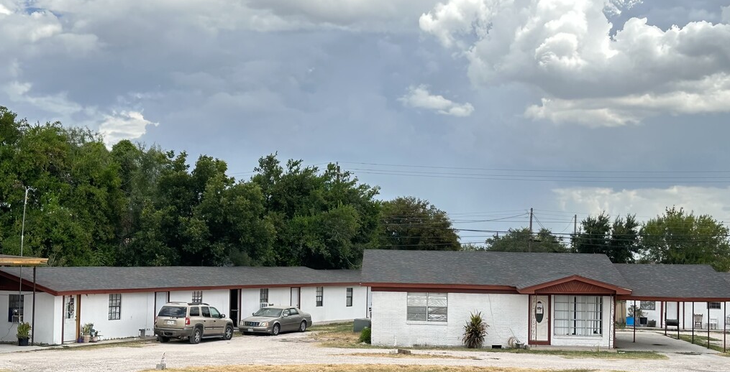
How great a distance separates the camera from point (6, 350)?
1445 inches

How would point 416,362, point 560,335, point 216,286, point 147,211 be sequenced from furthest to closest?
point 147,211, point 216,286, point 560,335, point 416,362

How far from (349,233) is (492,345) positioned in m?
28.2

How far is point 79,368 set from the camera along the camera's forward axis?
2907cm

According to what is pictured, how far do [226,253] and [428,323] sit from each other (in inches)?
978

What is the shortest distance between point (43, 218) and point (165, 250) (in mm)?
9046

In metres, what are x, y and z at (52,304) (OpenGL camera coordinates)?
(-13.90, -5.26, -39.79)

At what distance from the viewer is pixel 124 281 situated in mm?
44608

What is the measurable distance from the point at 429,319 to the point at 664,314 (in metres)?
24.6

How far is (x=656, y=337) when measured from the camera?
50143 mm

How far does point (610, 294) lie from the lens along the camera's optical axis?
41015 mm

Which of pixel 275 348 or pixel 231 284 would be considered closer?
pixel 275 348

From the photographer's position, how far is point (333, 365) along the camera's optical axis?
97.6 feet

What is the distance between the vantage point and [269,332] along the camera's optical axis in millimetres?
47204

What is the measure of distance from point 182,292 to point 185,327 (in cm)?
717

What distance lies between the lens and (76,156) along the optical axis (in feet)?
228

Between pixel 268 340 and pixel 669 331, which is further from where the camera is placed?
pixel 669 331

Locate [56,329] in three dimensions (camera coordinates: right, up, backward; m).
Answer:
(-13.77, -6.40, -39.91)

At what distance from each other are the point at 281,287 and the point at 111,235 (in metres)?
19.4

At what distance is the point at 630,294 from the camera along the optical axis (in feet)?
138

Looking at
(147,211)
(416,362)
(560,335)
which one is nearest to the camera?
(416,362)

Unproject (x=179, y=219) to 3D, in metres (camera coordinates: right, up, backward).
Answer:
(-12.90, -2.32, -61.93)

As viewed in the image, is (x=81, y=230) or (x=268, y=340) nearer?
(x=268, y=340)
